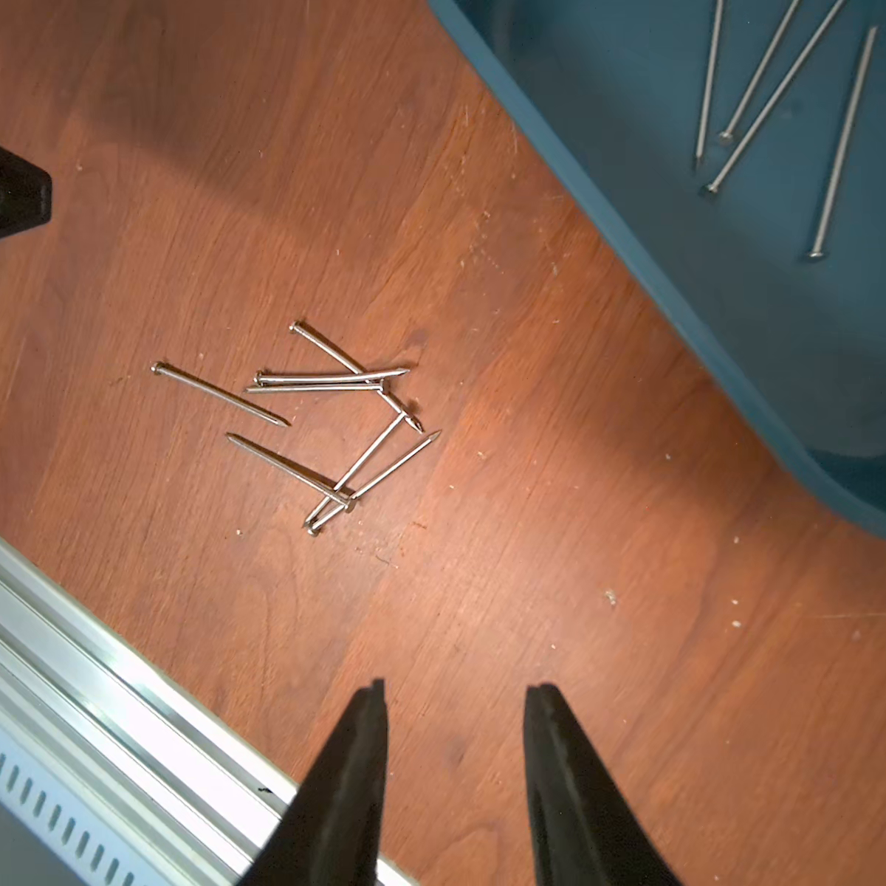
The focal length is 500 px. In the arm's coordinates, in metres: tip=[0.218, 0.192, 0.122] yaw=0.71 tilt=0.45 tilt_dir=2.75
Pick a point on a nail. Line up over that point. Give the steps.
Nail: pixel (161, 367)
Spot straight below the gripper: (528, 553)
Gap right in the picture ≈ -0.174 m
Gap up in the picture ≈ 0.073 m
Picture right, in the arm's axes = (cos(yaw), sin(yaw)) = (cos(0.71), sin(0.71)) = (0.758, 0.652)
Picture up, in the arm's axes = (-sin(yaw), cos(yaw)) = (-0.652, 0.758)
Move = gap right × picture right + gap up × picture up = -0.174 × (0.758, 0.652) + 0.073 × (-0.652, 0.758) = (-0.179, -0.058) m
Target = tip + move = (0.218, 0.192) + (-0.179, -0.058) = (0.039, 0.134) m
Distance to move = √((-0.179)² + (-0.058)²) = 0.188 m
Already lined up (within 0.02 m)? 0.188 ≥ 0.02, so no
